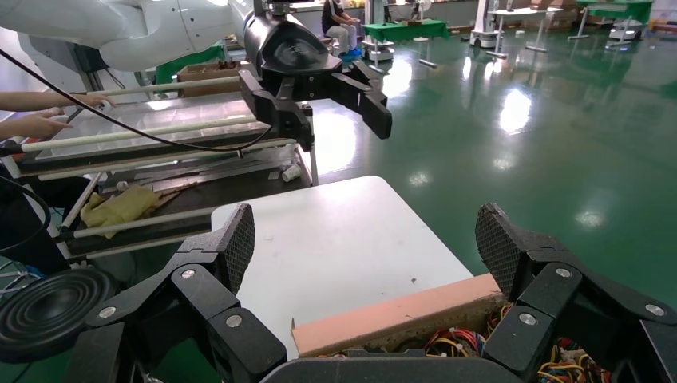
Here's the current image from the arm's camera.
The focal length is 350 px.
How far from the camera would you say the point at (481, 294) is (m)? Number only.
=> 0.425
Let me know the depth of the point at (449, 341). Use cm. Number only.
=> 38.1
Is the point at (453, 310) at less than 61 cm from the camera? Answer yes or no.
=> Yes.
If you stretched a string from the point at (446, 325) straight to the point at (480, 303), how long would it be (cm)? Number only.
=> 4.9
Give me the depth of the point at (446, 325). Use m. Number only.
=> 0.413
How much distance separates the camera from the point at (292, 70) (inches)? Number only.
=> 13.1
